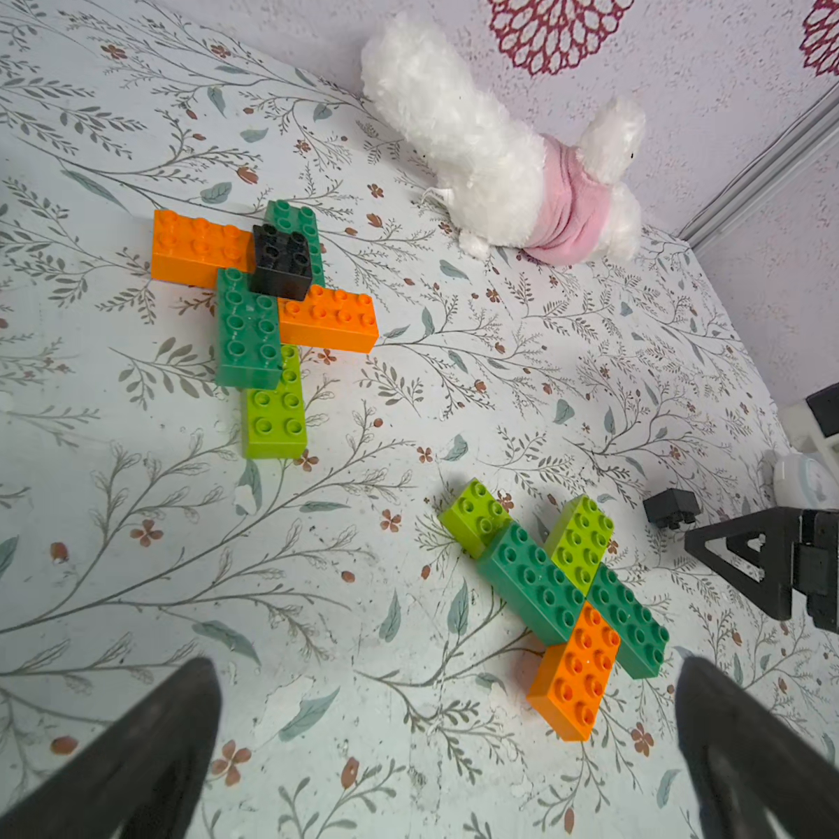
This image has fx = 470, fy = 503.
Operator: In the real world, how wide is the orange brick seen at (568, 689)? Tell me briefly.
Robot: About 0.038 meters.
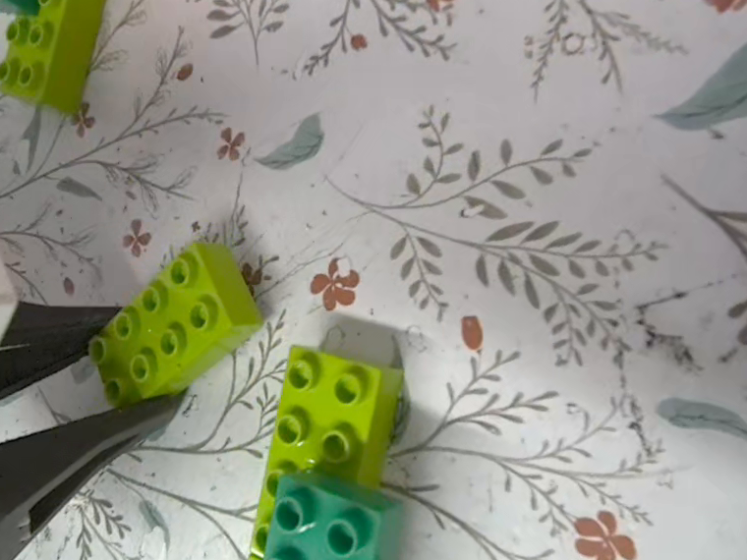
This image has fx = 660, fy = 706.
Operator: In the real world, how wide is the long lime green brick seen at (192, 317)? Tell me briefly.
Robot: About 0.033 meters.
